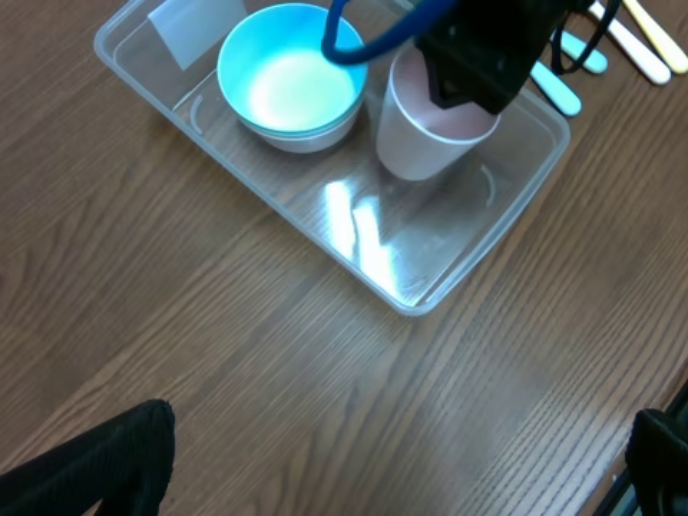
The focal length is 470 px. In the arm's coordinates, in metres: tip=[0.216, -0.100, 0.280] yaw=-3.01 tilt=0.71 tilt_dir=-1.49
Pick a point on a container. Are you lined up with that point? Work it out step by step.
Container: at (409, 231)
Where the gripper would land, going straight down: (384, 390)
Gap right in the image ≈ 0.020 m
Gap up in the image ≈ 0.136 m
Image right, in the arm's axes = (cos(yaw), sin(yaw)) = (cos(-3.01), sin(-3.01)) = (-0.991, -0.131)
Image up, in the arm's axes = (-sin(yaw), cos(yaw)) = (0.131, -0.991)
Move = gap right * image right + gap up * image up = 0.020 * (-0.991, -0.131) + 0.136 * (0.131, -0.991) = (-0.002, -0.137) m
Goal = tip + move = (0.216, -0.100) + (-0.002, -0.137) = (0.214, -0.237) m
Distance to move = sqrt((-0.002)^2 + (-0.137)^2) = 0.137 m
Lined up (within 0.02 m)? 0.137 >= 0.02, so no
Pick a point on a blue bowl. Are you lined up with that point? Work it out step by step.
Blue bowl: at (294, 93)
Where the gripper would land, going straight down: (384, 390)
Gap right in the image ≈ -0.085 m
Gap up in the image ≈ 0.256 m
Image right, in the arm's axes = (cos(yaw), sin(yaw)) = (cos(-3.01), sin(-3.01)) = (-0.991, -0.131)
Image up, in the arm's axes = (-sin(yaw), cos(yaw)) = (0.131, -0.991)
Move = gap right * image right + gap up * image up = -0.085 * (-0.991, -0.131) + 0.256 * (0.131, -0.991) = (0.118, -0.243) m
Goal = tip + move = (0.216, -0.100) + (0.118, -0.243) = (0.334, -0.343) m
Distance to move = sqrt(0.118^2 + (-0.243)^2) = 0.270 m
Lined up (within 0.02 m)? 0.270 >= 0.02, so no
